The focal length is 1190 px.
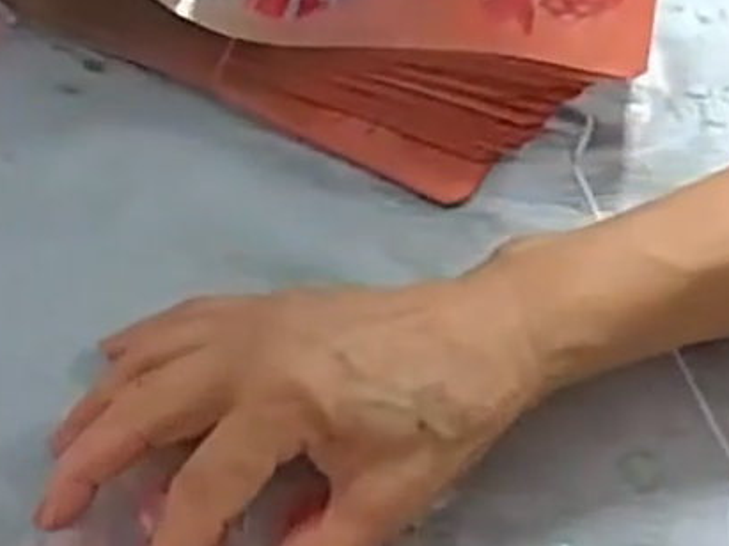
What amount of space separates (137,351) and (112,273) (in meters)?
0.054

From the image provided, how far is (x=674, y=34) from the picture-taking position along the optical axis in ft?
1.515

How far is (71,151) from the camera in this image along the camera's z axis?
1.453ft

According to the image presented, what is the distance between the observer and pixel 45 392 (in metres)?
0.410

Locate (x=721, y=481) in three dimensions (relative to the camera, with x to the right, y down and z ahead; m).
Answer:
(0.115, 0.067, 0.381)

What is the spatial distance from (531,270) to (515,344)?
0.026m

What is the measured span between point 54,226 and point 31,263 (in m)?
0.016

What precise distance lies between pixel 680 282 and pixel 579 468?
0.243 feet

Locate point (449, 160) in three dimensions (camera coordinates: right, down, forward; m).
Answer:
(0.031, -0.041, 0.431)

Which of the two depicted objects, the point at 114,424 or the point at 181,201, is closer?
the point at 114,424

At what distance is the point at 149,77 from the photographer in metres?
0.456

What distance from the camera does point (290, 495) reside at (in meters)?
0.375

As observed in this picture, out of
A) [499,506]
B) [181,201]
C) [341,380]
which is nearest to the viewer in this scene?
[341,380]

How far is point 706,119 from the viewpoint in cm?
44.4

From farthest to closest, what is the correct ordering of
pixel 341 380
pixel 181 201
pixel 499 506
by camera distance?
pixel 181 201, pixel 499 506, pixel 341 380

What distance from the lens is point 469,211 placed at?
16.81 inches

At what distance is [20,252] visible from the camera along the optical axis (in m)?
0.428

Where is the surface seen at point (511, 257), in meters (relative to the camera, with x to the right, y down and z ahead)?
(0.046, -0.005, 0.368)

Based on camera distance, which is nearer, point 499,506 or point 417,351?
point 417,351

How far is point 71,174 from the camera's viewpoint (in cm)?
43.9

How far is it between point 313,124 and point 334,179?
0.085 feet

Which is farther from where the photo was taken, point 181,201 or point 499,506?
point 181,201

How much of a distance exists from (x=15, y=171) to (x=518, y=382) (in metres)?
0.210
